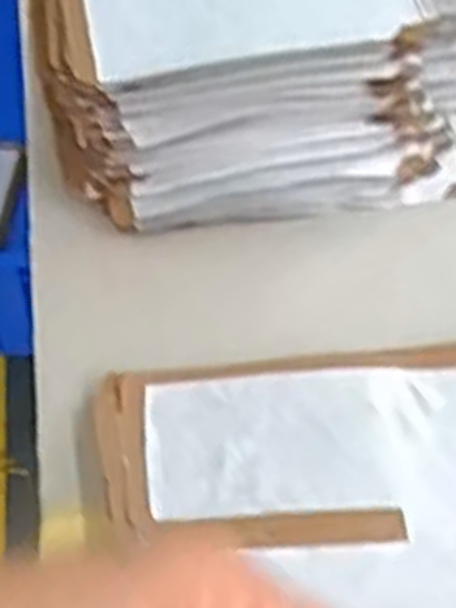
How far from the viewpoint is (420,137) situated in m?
0.514

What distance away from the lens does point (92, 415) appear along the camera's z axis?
421 mm

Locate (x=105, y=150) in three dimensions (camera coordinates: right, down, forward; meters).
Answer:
(-0.053, -0.066, 0.468)

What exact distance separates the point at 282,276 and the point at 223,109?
76 millimetres

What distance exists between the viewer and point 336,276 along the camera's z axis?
1.575 feet

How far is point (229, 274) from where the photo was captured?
0.474m

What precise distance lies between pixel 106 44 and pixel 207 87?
47mm

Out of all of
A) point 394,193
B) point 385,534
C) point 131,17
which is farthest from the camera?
point 394,193

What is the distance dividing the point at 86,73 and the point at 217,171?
7.6cm

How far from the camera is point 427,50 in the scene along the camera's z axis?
0.525 meters

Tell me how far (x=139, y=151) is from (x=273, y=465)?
0.491 feet

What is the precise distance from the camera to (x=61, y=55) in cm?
44.0

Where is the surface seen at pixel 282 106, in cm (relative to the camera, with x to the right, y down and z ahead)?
(2.3, -8.3, 46.6)

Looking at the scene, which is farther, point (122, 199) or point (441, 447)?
point (122, 199)

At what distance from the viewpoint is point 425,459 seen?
0.408 meters

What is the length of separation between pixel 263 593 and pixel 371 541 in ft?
0.565

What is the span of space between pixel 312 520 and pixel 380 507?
0.026 metres

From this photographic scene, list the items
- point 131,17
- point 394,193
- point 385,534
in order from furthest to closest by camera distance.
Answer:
point 394,193 → point 131,17 → point 385,534

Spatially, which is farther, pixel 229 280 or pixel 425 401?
pixel 229 280

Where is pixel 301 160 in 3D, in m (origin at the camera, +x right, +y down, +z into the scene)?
(0.032, -0.062, 0.481)

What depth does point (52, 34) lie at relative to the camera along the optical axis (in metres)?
0.448

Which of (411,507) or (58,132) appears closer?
(411,507)

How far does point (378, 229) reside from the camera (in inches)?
19.62
